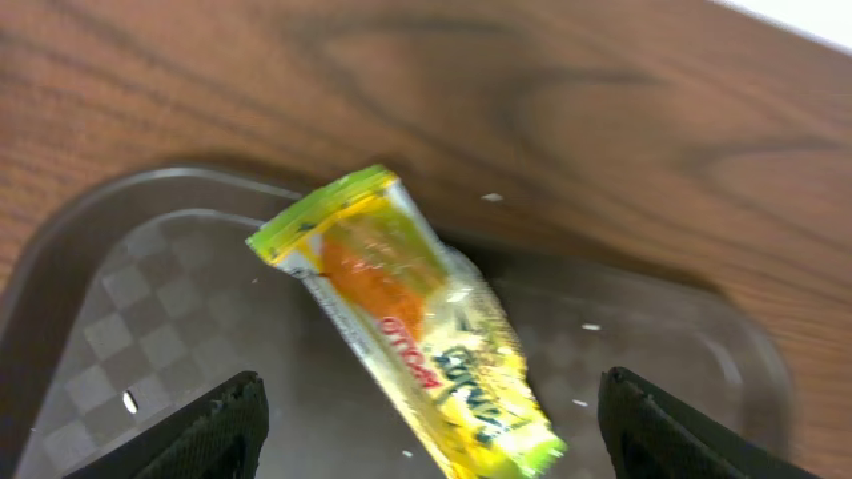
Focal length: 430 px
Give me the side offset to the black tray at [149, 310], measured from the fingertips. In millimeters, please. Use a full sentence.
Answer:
I need to move sideways to line up with the black tray at [149, 310], and the move is 99 millimeters left.
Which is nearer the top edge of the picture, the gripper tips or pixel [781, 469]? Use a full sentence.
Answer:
The gripper tips are closer to the top edge than pixel [781, 469].
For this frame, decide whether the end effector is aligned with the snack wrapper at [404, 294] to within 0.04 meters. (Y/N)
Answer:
Y
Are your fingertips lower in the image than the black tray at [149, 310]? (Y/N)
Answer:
Y.
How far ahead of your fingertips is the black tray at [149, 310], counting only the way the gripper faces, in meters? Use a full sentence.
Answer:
Along where the gripper points, the separation between its tips and the black tray at [149, 310] is 0.055 meters.
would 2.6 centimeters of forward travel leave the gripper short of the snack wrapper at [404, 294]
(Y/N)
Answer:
Y
